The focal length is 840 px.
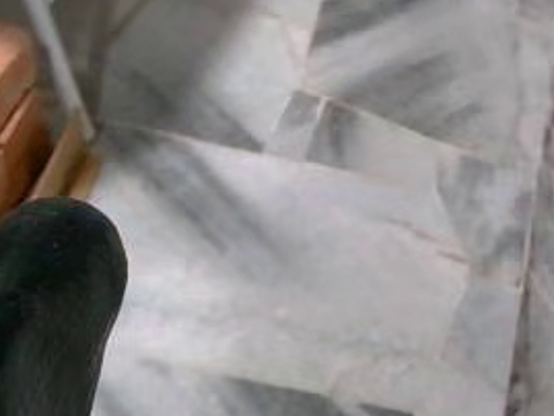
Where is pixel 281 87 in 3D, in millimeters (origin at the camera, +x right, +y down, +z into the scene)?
(6, -165, 1152)

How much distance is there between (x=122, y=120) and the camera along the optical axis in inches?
42.30

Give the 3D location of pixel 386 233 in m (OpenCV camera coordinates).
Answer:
(0.135, 0.032, 1.025)

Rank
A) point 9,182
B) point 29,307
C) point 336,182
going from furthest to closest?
point 336,182 > point 9,182 > point 29,307

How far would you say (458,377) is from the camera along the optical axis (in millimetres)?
918

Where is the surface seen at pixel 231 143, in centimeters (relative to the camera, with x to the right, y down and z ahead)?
(-5.7, -8.3, 107.8)

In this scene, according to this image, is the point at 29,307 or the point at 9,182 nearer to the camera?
the point at 29,307

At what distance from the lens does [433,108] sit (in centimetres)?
117.3

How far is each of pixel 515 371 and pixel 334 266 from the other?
239 millimetres

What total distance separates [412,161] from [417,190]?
49mm

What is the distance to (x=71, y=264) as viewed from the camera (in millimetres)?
90

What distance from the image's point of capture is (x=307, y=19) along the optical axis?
124.9 cm

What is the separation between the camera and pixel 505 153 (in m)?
1.136

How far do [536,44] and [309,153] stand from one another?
1.510 ft

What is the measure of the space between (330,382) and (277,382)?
5.8cm

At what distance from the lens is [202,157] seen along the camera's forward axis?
105.7 centimetres

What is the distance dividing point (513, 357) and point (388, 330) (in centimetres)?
14.8

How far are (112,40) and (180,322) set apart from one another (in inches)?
17.76

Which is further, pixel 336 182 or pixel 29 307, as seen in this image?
pixel 336 182

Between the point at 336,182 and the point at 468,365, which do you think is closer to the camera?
the point at 468,365

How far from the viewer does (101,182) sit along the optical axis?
1.011 m

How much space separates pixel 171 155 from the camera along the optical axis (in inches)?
41.43

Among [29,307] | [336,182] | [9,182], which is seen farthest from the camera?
[336,182]
